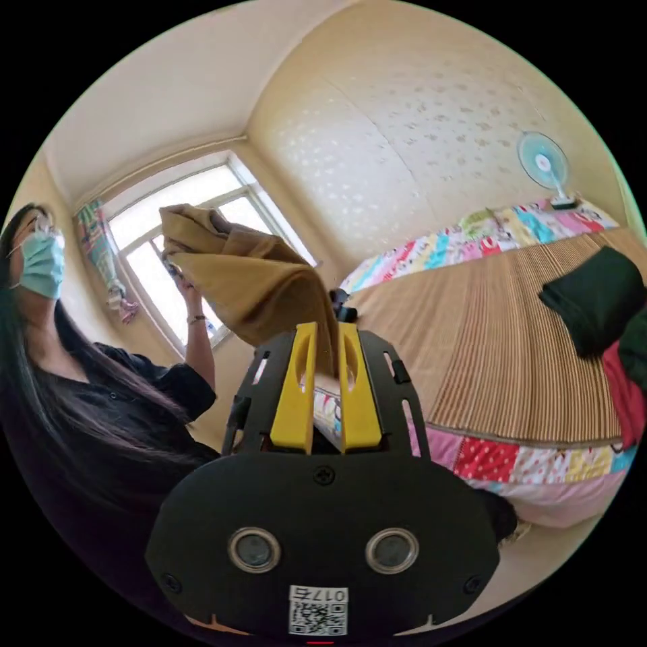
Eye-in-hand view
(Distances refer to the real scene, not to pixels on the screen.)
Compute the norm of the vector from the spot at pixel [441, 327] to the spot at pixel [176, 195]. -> The distance is about 307 cm.
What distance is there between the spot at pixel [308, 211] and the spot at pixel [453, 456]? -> Roughly 254 cm.
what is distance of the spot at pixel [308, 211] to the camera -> Close to 208 cm.
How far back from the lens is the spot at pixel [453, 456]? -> Close to 25 cm.
